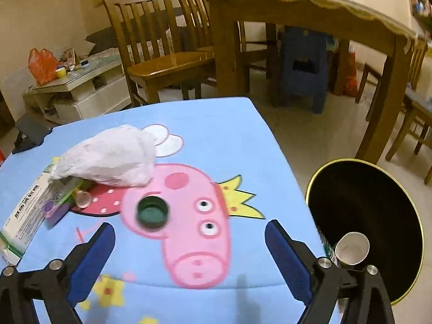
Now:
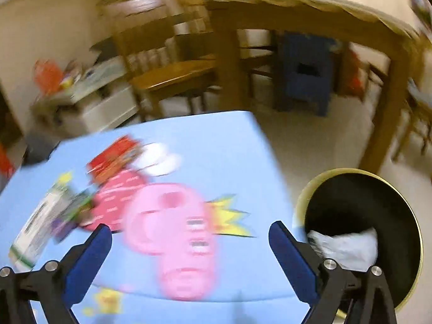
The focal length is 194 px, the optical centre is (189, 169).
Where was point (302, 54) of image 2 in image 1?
[300, 51]
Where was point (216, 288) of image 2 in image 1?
[229, 274]
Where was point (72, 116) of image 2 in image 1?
[66, 105]
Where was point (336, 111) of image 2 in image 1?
[331, 109]
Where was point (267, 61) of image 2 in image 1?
[264, 56]
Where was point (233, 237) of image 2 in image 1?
[242, 219]
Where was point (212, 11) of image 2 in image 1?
[212, 4]
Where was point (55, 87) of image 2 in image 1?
[50, 76]
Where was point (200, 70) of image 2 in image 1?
[198, 61]
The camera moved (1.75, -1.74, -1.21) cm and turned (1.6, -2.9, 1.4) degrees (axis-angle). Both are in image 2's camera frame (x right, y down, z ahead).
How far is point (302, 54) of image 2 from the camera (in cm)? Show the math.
In image 1: (300, 51)
Lens distortion: too large to triangulate
Estimated depth ≈ 94.4 cm
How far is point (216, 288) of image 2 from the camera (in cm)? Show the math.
In image 1: (229, 274)
Lens distortion: too large to triangulate
Estimated depth ≈ 14.3 cm
